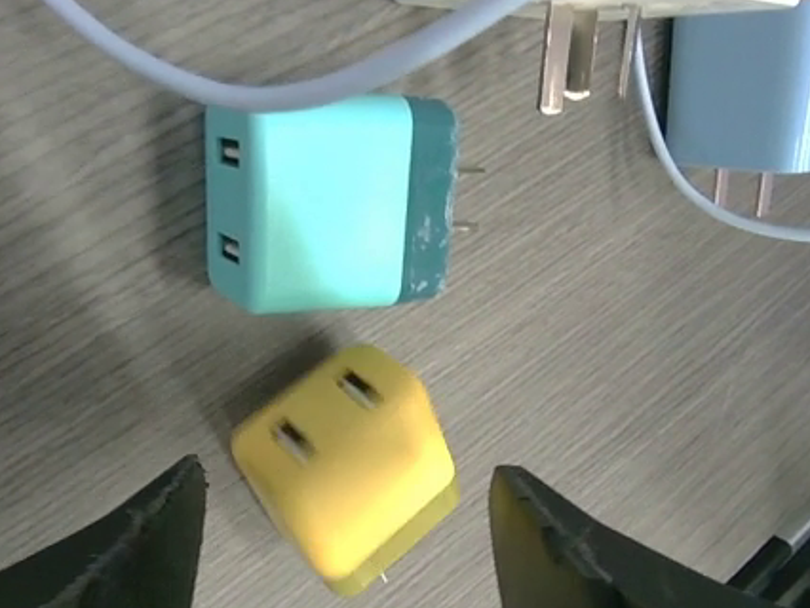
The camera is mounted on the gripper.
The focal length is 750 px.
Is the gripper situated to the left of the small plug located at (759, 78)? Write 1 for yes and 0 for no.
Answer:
1
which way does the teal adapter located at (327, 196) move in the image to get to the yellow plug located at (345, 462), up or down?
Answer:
down
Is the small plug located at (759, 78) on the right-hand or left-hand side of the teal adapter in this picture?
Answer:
right
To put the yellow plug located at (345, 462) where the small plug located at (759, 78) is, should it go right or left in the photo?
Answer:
right
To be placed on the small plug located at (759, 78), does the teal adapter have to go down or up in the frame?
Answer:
up
